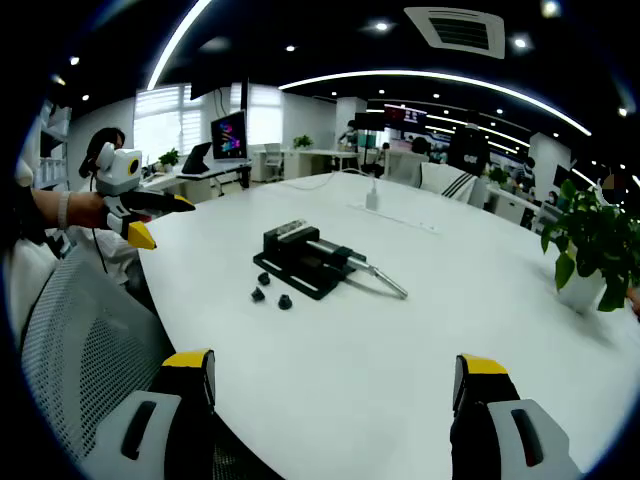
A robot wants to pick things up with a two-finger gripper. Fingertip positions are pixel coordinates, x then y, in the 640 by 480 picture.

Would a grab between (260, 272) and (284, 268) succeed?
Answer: No

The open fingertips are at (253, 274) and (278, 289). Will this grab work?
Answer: Yes

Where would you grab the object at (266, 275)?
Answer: [[251, 283], [277, 280]]

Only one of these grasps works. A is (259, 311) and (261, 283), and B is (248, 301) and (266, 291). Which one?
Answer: B

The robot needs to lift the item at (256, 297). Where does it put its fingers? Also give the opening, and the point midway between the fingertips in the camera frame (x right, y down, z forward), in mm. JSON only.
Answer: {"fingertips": [[251, 287], [268, 306]], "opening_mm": 49, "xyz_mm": [-95, 56, 271]}

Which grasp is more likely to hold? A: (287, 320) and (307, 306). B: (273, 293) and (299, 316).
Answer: B

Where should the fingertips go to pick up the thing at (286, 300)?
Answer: [[278, 296], [294, 312]]

